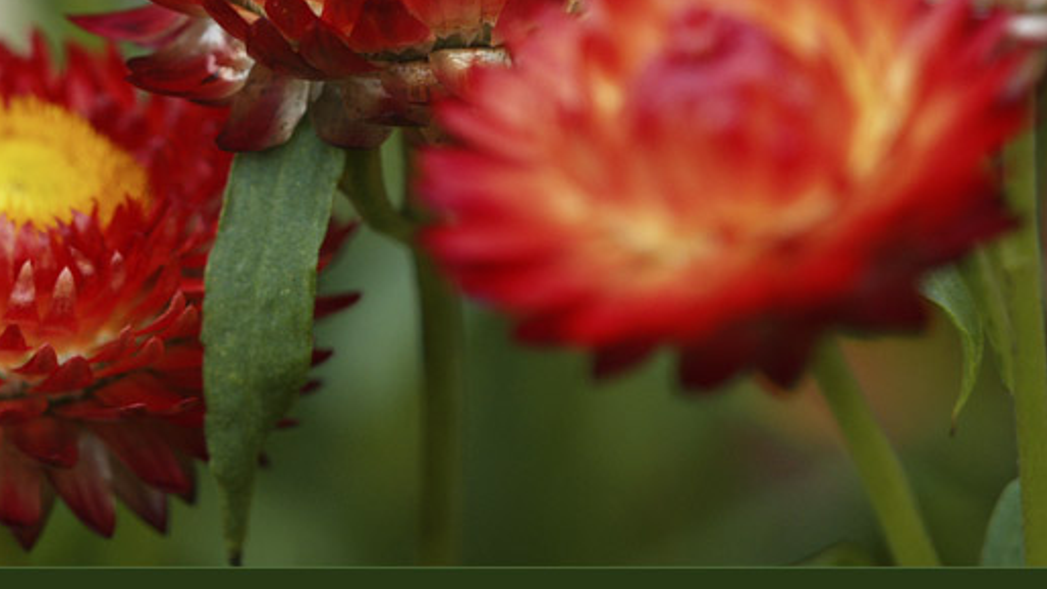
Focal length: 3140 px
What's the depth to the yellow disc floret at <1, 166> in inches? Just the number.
7

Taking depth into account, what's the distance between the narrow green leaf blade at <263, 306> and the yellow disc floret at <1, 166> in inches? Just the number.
1

